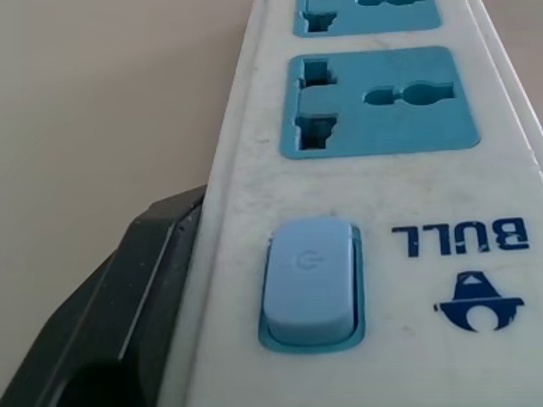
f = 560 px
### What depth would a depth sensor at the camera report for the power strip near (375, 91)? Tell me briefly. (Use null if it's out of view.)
Seen from the camera, the power strip near (375, 91) lies at a depth of 10.1 centimetres.

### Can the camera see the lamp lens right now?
No.

